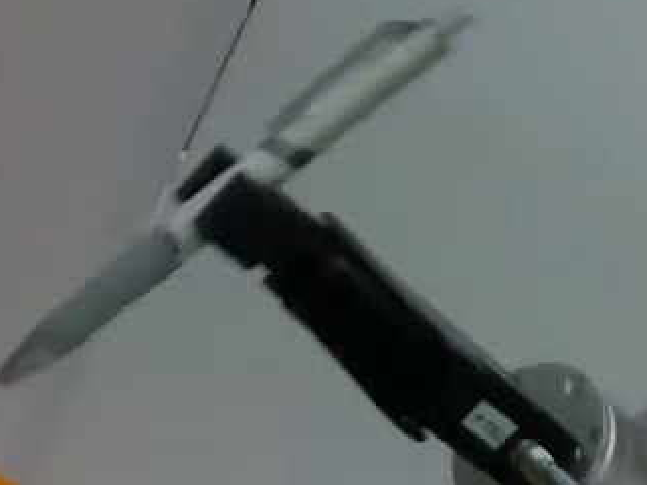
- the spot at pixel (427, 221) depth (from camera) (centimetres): 83.3
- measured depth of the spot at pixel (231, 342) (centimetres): 85.3
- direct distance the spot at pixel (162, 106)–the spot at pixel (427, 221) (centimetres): 19.7
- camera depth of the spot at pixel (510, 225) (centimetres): 82.3
